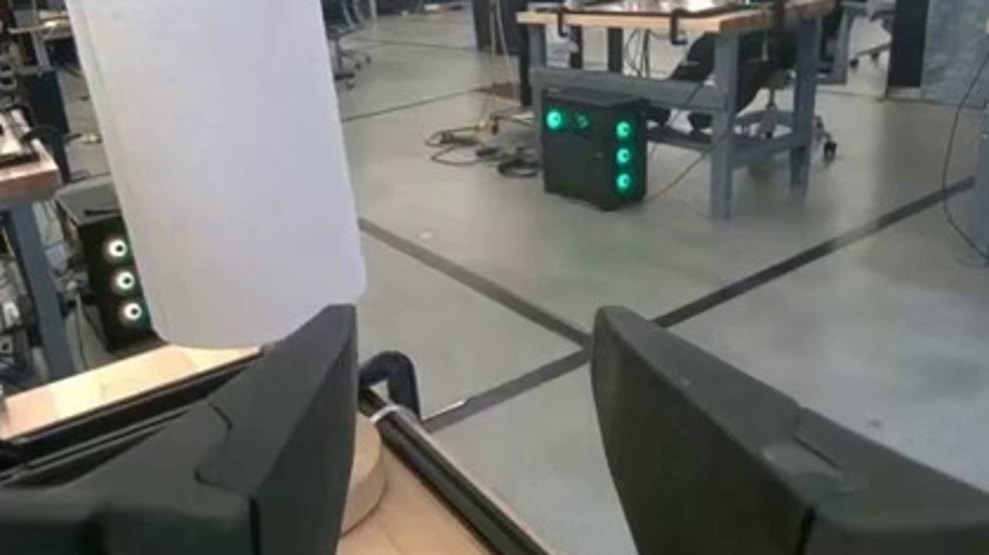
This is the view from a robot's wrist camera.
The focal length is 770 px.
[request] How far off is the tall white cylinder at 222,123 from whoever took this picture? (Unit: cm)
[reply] 47.2 centimeters
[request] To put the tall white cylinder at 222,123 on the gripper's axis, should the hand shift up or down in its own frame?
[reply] Down
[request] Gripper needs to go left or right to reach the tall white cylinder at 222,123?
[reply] Left
